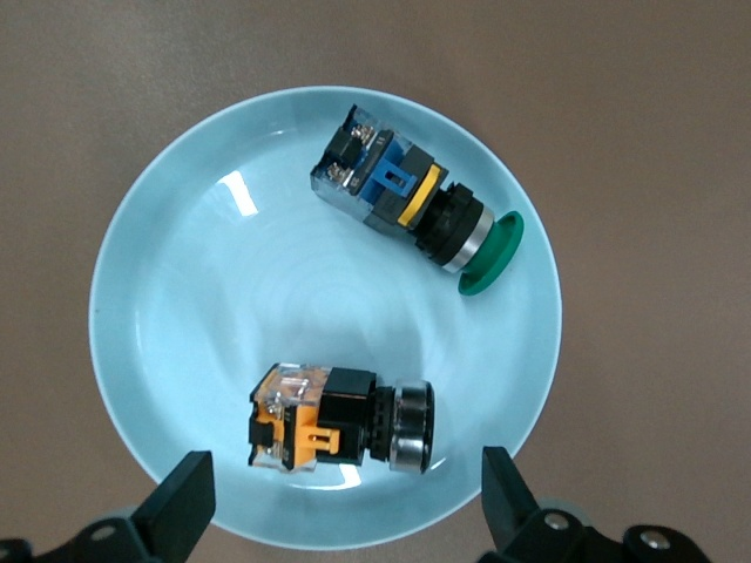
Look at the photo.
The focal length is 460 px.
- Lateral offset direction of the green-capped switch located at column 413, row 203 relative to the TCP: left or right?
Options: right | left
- right
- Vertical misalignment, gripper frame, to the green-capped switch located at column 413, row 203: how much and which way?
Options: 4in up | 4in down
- 4in up
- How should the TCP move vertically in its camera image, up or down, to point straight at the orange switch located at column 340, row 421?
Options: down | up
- up
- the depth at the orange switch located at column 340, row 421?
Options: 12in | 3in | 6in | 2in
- 6in
